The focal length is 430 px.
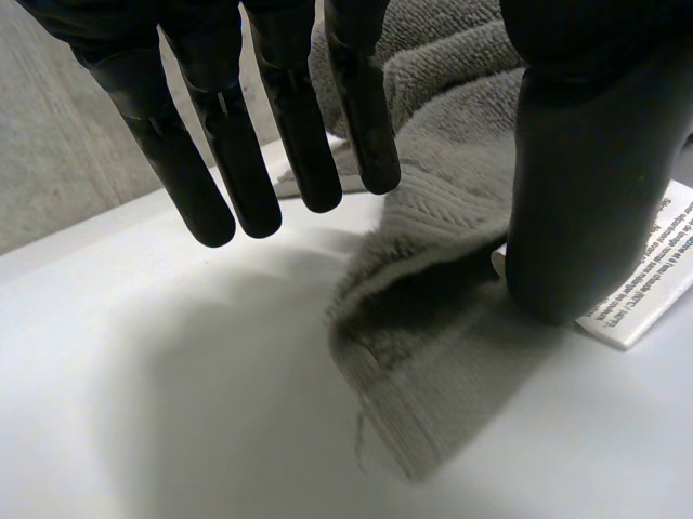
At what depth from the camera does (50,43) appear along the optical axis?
16.75 inches

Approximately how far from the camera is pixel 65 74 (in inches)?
17.20

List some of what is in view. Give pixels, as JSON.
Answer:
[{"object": "white label", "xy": [650, 270]}]

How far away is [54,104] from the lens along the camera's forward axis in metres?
0.435

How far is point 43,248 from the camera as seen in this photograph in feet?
1.327

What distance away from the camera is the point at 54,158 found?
0.442 metres

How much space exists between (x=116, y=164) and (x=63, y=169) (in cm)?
5.2

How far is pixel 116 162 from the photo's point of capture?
48.1 cm

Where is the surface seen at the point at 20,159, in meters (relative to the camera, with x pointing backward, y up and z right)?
(-0.424, 0.105, -0.330)

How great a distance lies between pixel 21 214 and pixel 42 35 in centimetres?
18.1

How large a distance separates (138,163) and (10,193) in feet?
0.417

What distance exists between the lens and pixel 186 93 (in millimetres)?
515

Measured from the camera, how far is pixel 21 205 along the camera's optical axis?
430mm

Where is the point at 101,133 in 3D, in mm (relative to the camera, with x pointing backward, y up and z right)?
(-467, 144, -273)

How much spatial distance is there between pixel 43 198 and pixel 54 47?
0.505 ft
